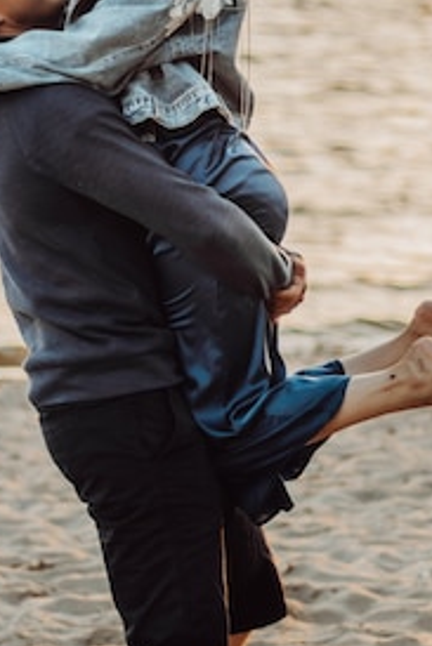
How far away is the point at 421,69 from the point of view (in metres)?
43.1

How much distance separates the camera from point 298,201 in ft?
70.8

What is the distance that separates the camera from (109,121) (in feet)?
12.0

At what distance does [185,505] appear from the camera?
3945mm

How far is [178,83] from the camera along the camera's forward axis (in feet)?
12.3

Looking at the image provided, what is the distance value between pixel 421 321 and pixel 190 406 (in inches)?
19.5

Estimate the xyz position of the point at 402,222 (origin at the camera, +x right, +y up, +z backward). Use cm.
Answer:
(180, 97, -1991)

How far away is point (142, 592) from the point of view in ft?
13.1

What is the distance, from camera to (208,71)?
379 cm

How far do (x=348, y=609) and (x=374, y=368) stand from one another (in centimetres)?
273

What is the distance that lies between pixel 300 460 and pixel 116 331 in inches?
17.0

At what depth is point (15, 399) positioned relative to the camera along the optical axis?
1019 centimetres

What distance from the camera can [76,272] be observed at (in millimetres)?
3823

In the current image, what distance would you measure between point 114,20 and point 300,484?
16.3 feet

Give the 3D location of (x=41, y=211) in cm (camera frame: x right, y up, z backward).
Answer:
(-32, 21, -380)

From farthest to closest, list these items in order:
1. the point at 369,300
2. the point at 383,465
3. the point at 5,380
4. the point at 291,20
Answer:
the point at 291,20 > the point at 369,300 > the point at 5,380 > the point at 383,465

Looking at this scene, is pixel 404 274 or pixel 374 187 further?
pixel 374 187

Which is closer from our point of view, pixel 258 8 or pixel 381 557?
pixel 381 557

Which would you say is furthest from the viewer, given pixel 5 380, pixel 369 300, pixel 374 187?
pixel 374 187

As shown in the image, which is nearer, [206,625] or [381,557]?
[206,625]

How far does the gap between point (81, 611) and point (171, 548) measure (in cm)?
277

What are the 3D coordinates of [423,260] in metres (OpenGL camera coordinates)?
(1.75, 0.53, -17.36)

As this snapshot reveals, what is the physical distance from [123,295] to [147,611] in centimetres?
64
